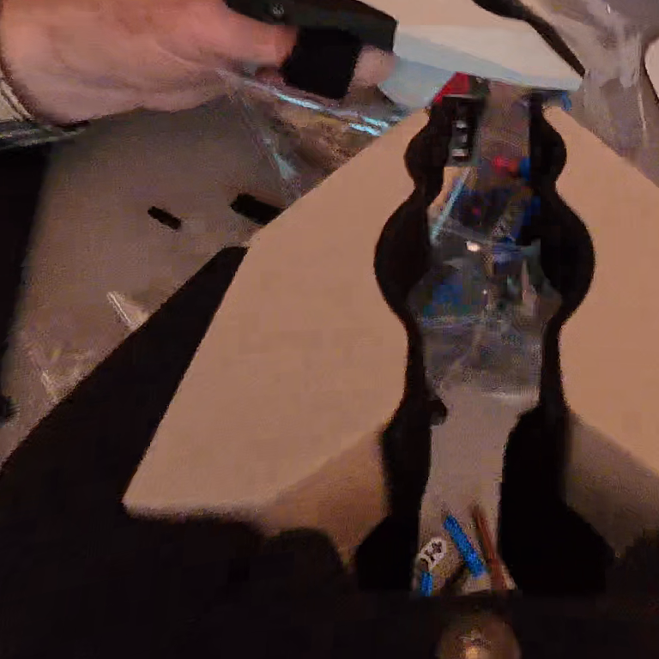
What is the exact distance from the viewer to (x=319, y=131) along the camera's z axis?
10.08 inches

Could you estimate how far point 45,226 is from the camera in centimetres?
36.5

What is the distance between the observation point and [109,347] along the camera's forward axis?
1.110 feet

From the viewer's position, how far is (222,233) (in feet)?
1.170

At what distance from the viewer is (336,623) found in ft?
0.191

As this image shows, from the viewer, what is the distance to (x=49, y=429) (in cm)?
8.1

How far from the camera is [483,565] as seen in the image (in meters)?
0.287

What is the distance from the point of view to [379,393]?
0.254 ft
